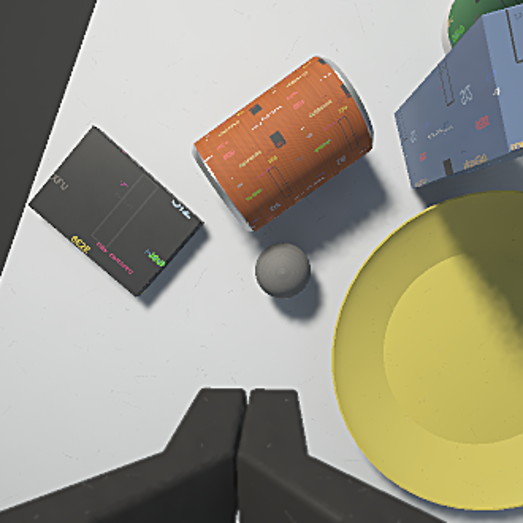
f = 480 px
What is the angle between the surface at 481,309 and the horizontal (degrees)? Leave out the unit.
0
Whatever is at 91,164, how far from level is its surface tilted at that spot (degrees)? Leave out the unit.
0
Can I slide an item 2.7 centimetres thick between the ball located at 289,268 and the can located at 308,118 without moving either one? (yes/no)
no
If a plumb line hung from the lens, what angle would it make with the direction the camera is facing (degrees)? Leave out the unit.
4
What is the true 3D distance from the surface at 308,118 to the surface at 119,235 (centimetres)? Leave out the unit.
17.0
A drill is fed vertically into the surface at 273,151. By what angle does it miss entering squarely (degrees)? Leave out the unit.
6
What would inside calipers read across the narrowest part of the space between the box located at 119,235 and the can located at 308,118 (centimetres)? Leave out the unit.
2.6
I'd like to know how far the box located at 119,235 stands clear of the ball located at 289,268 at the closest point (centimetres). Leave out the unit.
5.1
